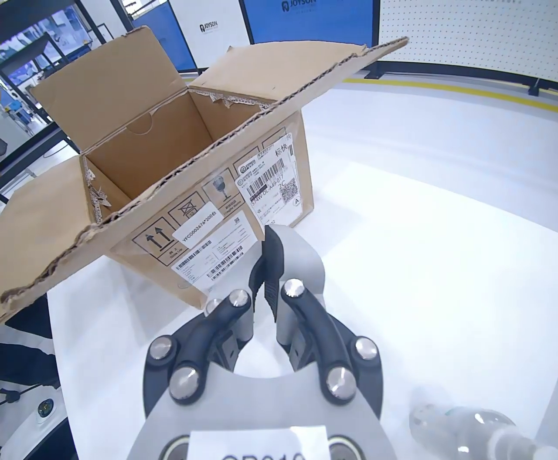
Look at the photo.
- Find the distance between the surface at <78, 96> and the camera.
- 0.281 m.
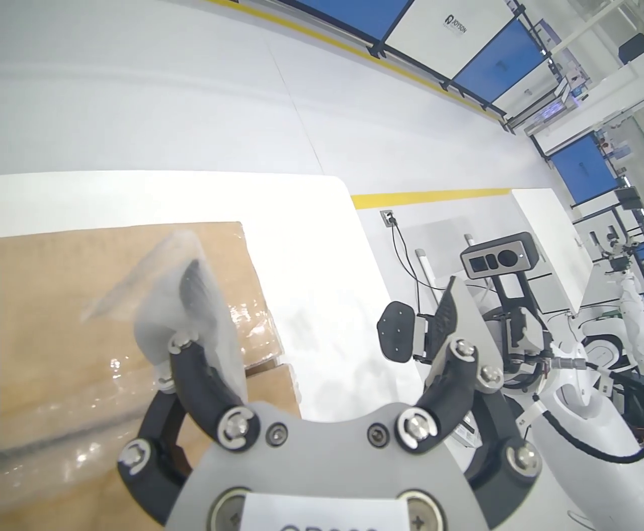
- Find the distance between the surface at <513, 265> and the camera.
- 0.238 m.
